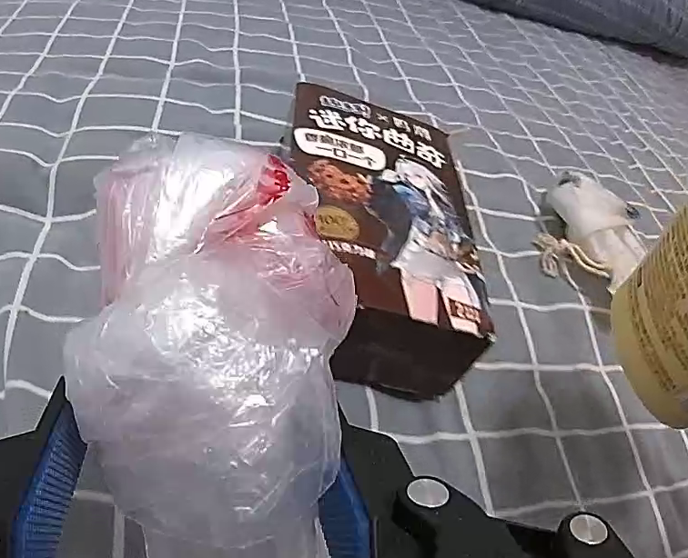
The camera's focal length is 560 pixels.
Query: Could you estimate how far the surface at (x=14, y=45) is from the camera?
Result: Approximately 0.35 m.
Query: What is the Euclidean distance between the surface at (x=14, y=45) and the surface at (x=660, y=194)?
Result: Straight line: 0.58 m.
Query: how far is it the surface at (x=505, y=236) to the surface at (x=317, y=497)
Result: Close to 0.27 m.
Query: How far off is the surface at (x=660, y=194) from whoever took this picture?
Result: It's roughly 0.47 m from the lens.
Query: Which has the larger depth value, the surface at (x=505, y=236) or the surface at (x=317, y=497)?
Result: The surface at (x=505, y=236) is further away.
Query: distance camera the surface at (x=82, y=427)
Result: It's 0.08 m away.
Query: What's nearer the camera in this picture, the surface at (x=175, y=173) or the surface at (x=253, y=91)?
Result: The surface at (x=175, y=173) is closest.
